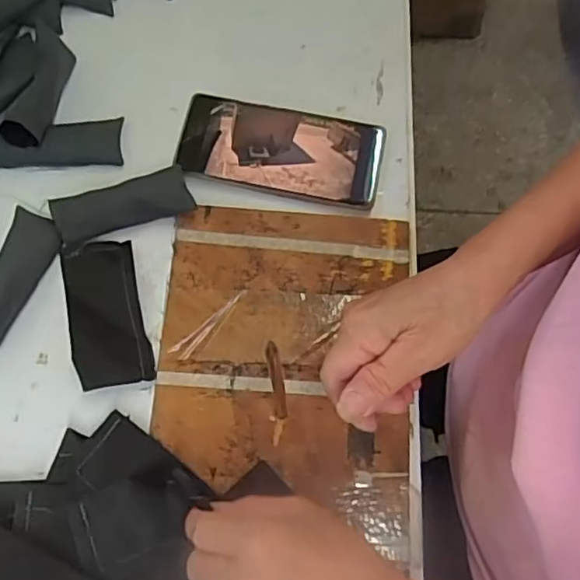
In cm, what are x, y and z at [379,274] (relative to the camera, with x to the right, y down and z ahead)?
(6.7, -1.2, 44.9)

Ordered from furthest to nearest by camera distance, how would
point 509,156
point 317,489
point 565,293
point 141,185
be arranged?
point 509,156 > point 141,185 > point 317,489 > point 565,293

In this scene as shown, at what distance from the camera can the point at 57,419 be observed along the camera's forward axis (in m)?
0.422

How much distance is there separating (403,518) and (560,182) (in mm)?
236

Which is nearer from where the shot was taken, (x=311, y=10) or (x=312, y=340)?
(x=312, y=340)

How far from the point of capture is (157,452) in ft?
1.305

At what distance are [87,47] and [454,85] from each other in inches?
41.83

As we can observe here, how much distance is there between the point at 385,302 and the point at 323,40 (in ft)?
0.994

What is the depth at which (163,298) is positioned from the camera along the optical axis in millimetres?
449

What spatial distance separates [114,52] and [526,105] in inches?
44.62

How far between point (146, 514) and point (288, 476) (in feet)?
0.312

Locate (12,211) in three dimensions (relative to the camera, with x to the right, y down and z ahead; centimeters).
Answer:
(-21.5, -6.0, 46.3)

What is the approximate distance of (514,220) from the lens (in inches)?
13.35

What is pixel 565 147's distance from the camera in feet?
4.433

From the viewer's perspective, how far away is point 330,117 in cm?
49.7

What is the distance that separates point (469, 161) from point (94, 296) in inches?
43.10

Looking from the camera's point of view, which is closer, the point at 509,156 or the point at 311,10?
the point at 311,10

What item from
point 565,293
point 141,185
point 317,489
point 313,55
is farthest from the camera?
point 313,55

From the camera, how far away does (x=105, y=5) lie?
52.8 centimetres

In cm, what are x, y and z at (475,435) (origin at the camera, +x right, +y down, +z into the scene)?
(12.5, 9.8, 40.3)

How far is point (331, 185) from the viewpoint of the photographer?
467mm

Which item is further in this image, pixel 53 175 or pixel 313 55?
pixel 313 55

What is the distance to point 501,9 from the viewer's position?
55.54 inches
